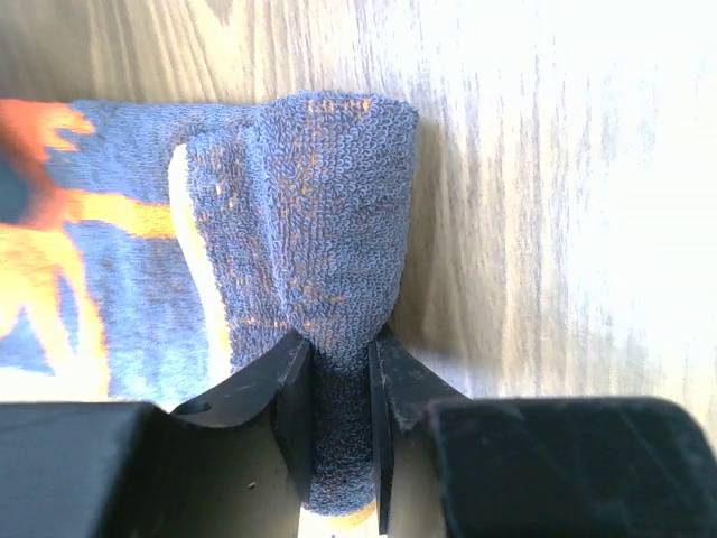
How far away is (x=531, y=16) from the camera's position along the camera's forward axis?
0.382ft

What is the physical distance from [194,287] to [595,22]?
5.87 inches

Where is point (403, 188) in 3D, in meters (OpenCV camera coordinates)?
(0.012, -0.024, 0.122)

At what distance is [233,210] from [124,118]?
0.056 metres

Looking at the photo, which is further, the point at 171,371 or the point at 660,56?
the point at 171,371

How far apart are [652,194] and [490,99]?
52 millimetres

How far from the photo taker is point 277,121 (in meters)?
0.116

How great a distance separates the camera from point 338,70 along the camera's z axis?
133mm

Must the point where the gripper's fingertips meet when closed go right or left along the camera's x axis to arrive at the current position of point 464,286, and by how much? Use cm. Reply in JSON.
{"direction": "right", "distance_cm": 3.9}

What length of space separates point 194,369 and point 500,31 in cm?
15.5

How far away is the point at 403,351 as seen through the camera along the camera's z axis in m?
0.106

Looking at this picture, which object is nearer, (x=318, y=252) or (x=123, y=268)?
(x=318, y=252)

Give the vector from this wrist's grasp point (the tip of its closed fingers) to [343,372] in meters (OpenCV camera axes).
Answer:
(0.001, 0.011, -0.028)

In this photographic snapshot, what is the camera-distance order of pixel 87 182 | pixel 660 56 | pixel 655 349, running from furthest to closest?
pixel 87 182
pixel 655 349
pixel 660 56

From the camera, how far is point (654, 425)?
0.108ft

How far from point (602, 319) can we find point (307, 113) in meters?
0.106

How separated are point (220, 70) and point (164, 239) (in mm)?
62

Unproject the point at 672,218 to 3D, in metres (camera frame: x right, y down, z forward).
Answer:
(0.087, -0.016, 0.121)

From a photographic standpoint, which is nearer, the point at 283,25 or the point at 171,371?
the point at 283,25

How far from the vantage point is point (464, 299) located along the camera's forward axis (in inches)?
5.63

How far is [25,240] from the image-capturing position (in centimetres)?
17.2

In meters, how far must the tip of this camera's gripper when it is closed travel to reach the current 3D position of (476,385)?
0.050

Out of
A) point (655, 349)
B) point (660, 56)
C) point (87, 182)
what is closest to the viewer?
point (660, 56)

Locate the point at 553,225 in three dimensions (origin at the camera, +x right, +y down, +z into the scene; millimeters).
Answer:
(57, -15, 129)

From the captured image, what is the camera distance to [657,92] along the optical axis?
0.114 m

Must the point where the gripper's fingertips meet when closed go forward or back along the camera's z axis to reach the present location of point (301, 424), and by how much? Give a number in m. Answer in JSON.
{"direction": "back", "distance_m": 0.051}

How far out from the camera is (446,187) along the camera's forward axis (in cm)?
13.5
